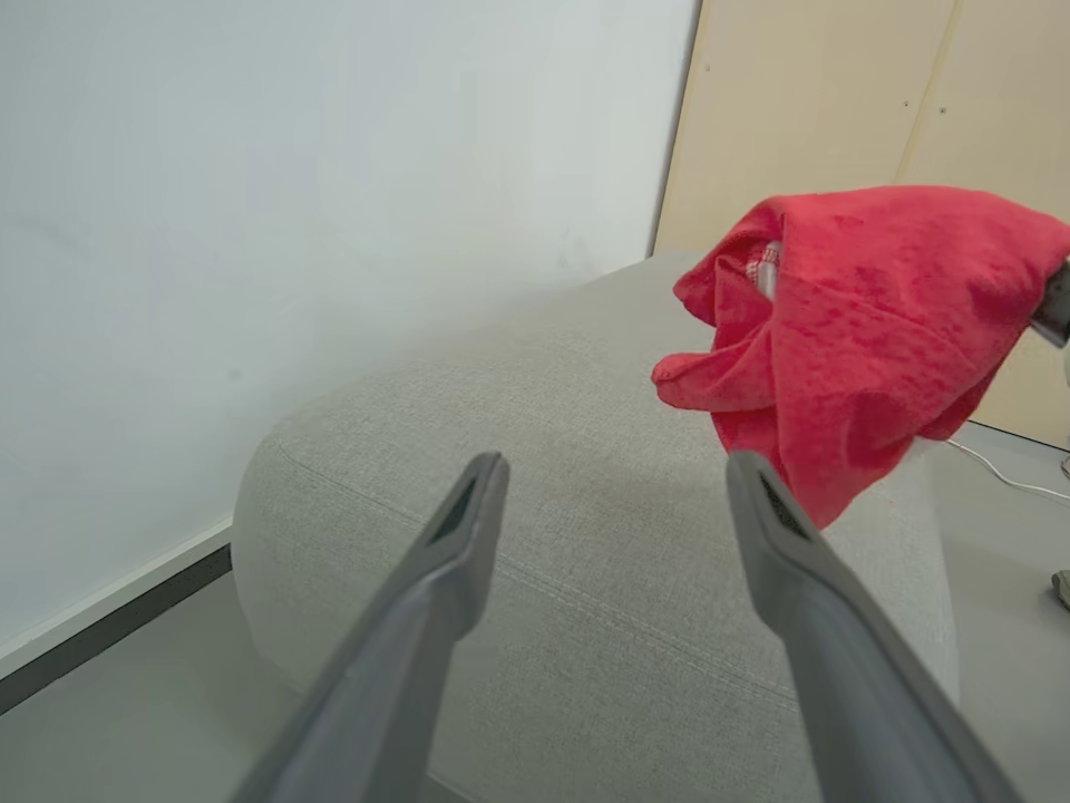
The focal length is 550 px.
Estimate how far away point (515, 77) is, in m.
0.86
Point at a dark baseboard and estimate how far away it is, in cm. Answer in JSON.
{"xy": [95, 637], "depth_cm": 55.7}
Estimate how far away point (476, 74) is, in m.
0.79
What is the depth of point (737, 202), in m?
1.43
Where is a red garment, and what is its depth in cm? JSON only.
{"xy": [848, 366], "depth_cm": 19.5}
